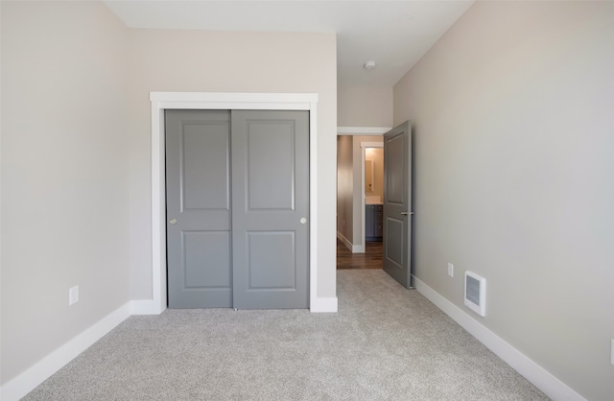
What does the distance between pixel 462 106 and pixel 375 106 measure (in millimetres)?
1699

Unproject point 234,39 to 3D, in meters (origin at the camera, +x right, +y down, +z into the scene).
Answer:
(-0.68, -1.51, 2.56)

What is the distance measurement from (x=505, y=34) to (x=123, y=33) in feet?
10.1

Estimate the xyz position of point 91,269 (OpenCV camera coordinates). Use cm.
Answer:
(-163, 52, 207)

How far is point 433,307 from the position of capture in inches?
108

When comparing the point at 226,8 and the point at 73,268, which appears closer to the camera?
the point at 73,268

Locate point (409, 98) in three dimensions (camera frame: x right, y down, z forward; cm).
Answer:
(128, -128, 340)

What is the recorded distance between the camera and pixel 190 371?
5.69 ft

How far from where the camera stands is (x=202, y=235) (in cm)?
270

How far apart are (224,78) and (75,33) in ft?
3.50

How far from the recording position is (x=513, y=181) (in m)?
1.81

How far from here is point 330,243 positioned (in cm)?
260

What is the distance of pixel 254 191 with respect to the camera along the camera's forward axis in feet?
8.70

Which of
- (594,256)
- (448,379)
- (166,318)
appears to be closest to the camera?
(594,256)

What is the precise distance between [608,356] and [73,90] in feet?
11.3

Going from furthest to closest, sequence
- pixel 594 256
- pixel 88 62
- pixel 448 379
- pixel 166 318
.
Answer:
pixel 166 318 → pixel 88 62 → pixel 448 379 → pixel 594 256

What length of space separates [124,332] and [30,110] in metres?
1.74

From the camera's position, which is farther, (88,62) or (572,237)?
(88,62)

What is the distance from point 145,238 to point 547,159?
313 centimetres

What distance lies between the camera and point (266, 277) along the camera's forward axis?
8.80 ft

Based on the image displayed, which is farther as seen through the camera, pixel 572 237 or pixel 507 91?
pixel 507 91

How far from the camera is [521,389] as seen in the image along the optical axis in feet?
5.23

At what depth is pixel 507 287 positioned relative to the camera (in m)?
1.87
